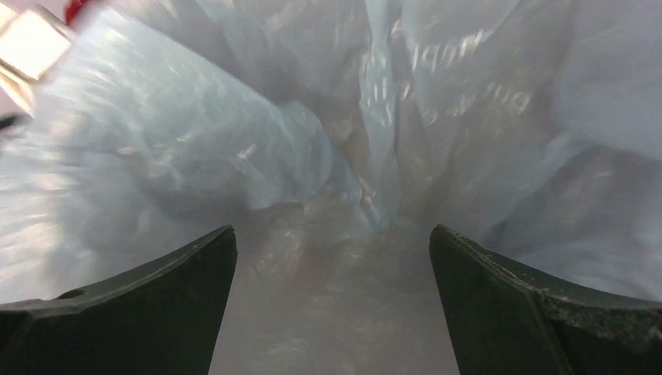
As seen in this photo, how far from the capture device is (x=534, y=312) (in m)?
0.071

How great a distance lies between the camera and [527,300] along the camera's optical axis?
7.4 cm

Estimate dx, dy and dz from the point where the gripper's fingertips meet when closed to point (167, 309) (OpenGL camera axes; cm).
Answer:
(-4.3, -1.3, 6.0)

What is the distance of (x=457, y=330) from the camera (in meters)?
0.117

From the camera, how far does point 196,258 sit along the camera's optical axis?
10.8 cm

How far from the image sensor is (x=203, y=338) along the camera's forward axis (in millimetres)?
112

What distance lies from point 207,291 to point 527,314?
0.316ft

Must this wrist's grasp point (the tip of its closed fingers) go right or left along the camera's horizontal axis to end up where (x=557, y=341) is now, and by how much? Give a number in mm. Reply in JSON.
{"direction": "right", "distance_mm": 44}

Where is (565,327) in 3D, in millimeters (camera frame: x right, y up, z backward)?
(43, -25, -62)

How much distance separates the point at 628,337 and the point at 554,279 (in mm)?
39

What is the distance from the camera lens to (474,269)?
10.2cm

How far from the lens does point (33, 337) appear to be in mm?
51

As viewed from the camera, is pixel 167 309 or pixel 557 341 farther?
pixel 167 309

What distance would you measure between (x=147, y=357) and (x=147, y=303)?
13 millimetres

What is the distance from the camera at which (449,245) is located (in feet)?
0.411

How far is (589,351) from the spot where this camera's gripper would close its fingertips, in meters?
0.103

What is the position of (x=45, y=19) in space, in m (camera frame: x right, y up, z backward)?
(-0.183, 0.109, -0.212)

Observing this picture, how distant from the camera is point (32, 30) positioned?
8.26 inches

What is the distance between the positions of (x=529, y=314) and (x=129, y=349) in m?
0.088

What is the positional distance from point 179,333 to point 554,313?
0.307 feet

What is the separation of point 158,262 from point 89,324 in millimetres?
42

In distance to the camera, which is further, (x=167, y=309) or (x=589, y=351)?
(x=167, y=309)

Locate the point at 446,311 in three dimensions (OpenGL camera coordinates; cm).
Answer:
(4.3, -4.6, -12.9)
